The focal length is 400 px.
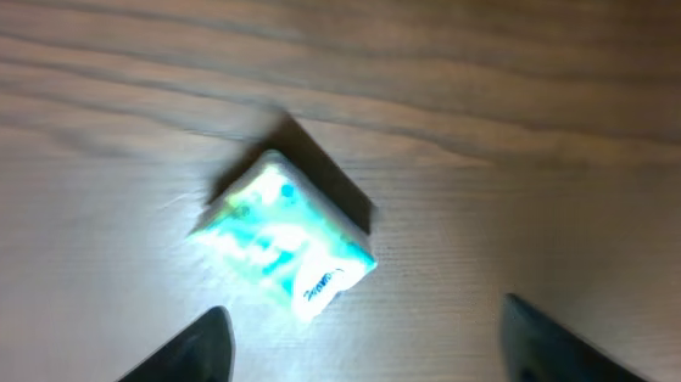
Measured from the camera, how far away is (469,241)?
22.4cm

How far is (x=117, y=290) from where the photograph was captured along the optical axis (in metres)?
0.213

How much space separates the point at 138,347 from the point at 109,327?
0.79 inches

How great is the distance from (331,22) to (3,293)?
213mm

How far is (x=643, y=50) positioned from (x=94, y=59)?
0.835ft

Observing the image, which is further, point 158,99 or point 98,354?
point 98,354

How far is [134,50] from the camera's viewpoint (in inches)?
6.57

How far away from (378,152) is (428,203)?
0.041 m

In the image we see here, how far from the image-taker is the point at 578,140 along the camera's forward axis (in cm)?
20.5

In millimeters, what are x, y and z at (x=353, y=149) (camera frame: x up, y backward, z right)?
(21, -194, 7)

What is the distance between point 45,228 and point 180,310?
0.078m

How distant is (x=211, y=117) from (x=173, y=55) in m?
0.030

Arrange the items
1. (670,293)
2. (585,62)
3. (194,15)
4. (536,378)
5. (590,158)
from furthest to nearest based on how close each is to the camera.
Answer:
(670,293), (590,158), (585,62), (194,15), (536,378)

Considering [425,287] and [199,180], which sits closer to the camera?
[199,180]

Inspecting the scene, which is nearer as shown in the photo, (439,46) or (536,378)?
(536,378)

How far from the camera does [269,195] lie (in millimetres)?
171

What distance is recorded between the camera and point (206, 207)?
199 mm

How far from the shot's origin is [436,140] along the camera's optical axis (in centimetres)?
19.7

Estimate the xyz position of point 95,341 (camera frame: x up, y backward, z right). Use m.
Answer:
(-0.084, -0.225, -0.137)

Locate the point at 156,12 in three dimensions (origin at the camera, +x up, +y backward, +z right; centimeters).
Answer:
(7.2, -16.2, -7.4)

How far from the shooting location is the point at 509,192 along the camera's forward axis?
0.214 metres

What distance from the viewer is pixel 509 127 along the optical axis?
0.198 meters

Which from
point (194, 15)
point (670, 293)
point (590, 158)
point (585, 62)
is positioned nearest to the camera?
point (194, 15)
